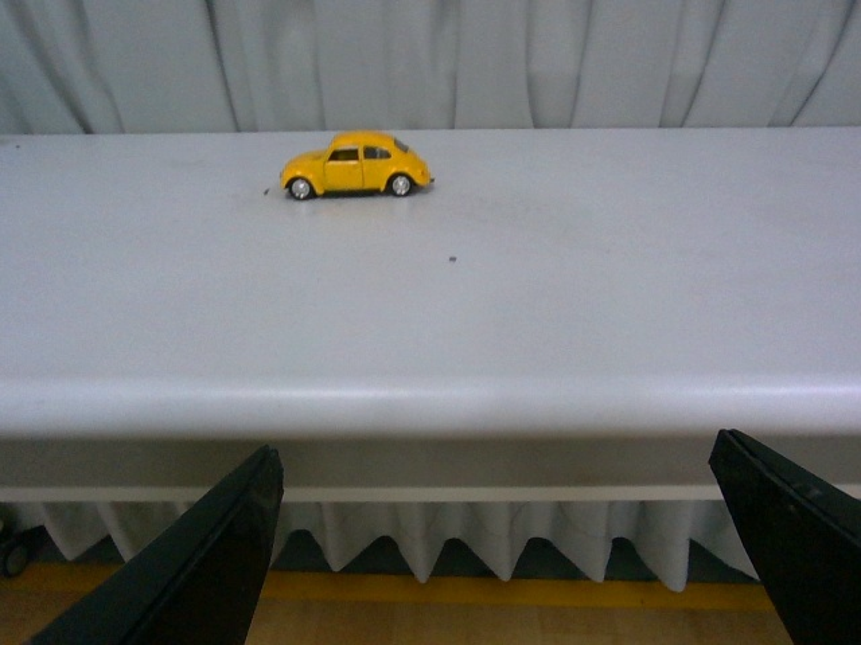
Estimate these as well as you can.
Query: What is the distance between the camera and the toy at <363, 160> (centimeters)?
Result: 42.9 centimeters
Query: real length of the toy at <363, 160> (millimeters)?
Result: 115 millimeters
